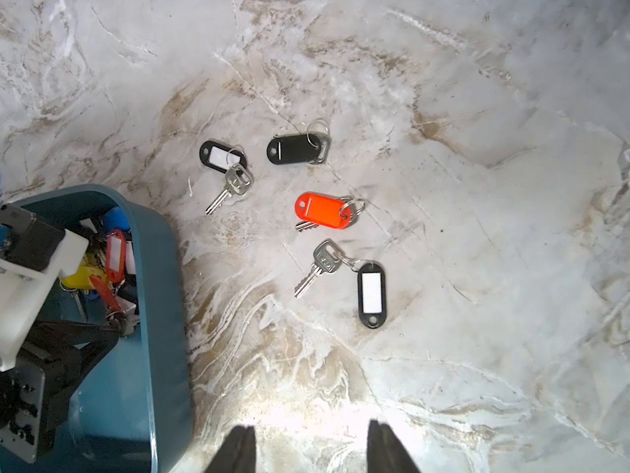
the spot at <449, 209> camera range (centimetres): 26
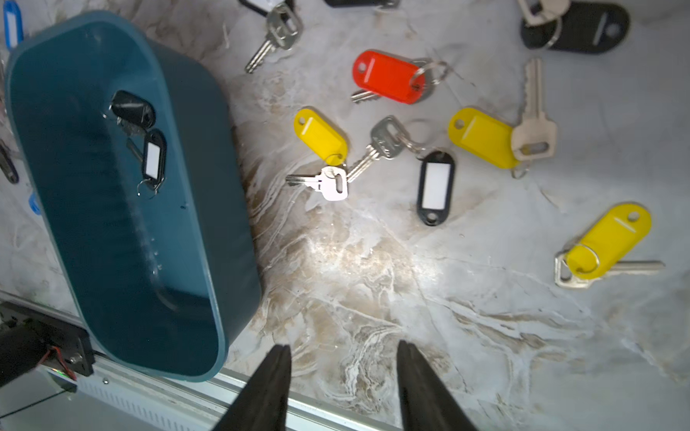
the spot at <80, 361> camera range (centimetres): 38
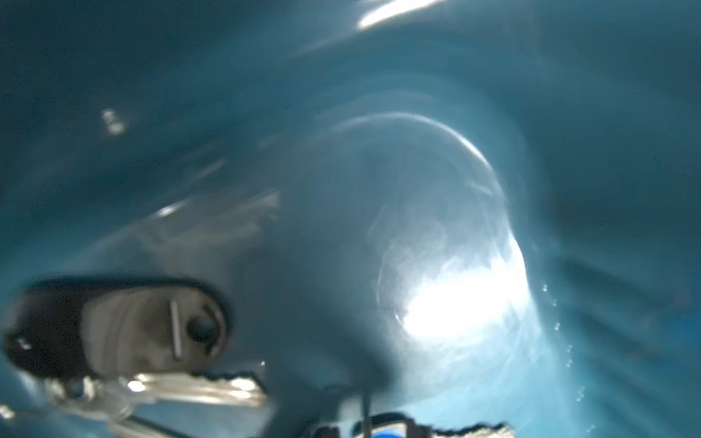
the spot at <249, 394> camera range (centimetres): 9
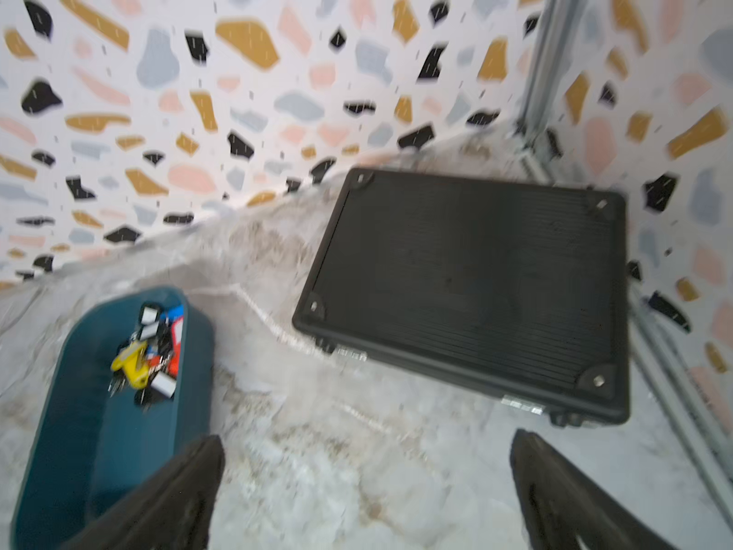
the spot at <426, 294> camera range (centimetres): 30
